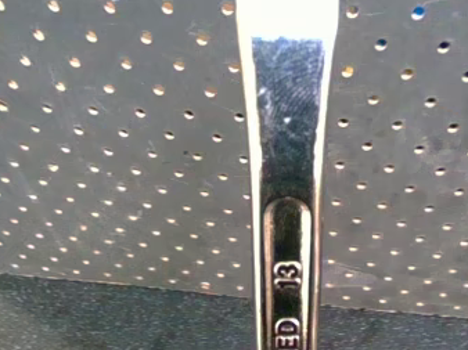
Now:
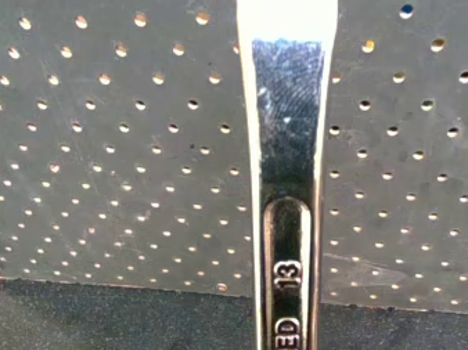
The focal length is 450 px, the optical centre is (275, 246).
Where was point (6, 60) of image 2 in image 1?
[17, 66]
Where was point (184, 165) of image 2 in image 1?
[177, 169]
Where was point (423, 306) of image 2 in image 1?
[391, 307]
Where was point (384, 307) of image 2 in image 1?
[356, 308]
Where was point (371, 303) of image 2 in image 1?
[344, 304]
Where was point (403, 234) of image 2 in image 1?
[375, 239]
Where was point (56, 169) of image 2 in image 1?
[54, 168]
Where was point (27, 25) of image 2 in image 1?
[40, 36]
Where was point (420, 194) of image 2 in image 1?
[390, 203]
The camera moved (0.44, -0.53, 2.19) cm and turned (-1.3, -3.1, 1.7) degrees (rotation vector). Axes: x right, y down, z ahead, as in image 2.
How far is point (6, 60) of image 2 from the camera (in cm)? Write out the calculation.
In image 1: (17, 66)
Lens distortion: small
With the camera's turn undone = (17, 66) rotated by (1.3, 3.1, -1.7) degrees = (41, 67)
Parallax in x = 41 - 6 = 35 px
Pixels from centre = 41 - 275 = -234 px
Depth = (focal length * move right - pixels from centre * move ahead) / parallax = (450 * 0.44 - (-234) * 2.19) / 35 = (198 - (-512.46)) / 35 = 710.46 / 35 = 20.3 cm
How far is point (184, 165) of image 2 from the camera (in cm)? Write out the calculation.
In image 1: (177, 169)
Lens distortion: small
With the camera's turn undone = (177, 169) rotated by (1.3, 3.1, -1.7) degrees = (200, 162)
Parallax in x = 200 - 184 = 16 px
Pixels from centre = 200 - 275 = -75 px
Depth = (focal length * move right - pixels from centre * move ahead) / parallax = (450 * 0.44 - (-75) * 2.19) / 16 = (198 - (-164.25)) / 16 = 362.25 / 16 = 22.6 cm
